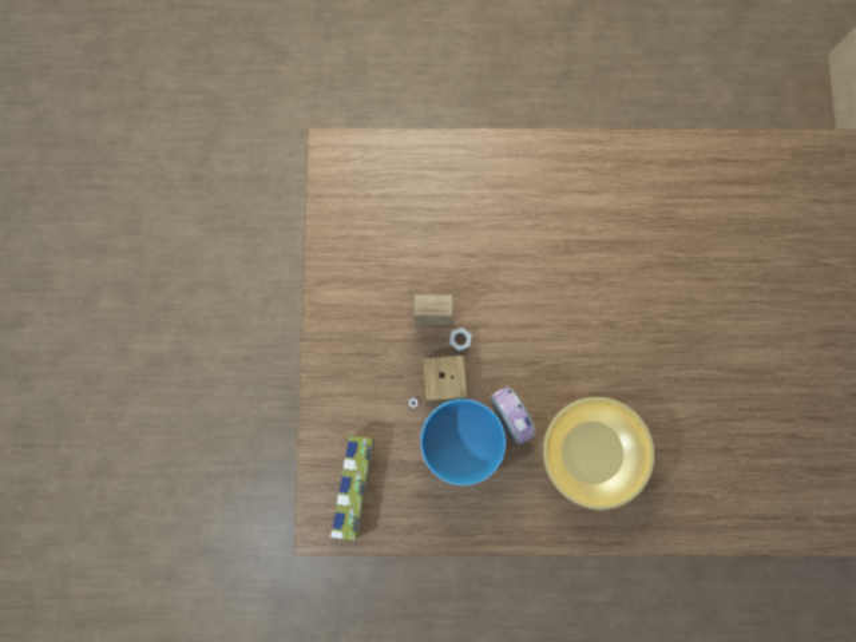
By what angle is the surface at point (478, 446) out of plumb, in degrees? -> 90
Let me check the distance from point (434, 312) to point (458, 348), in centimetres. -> 9.2
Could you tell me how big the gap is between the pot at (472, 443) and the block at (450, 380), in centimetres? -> 0.7
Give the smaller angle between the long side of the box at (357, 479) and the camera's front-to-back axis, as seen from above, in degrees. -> 9
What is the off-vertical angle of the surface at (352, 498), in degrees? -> 90
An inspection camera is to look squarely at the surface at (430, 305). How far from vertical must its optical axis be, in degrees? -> 0
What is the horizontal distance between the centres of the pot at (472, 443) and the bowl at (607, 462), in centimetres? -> 20.4
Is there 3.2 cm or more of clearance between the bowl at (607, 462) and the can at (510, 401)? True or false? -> False
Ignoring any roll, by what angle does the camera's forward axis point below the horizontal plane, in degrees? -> 80
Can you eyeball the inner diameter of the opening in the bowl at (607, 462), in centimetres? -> 15.6
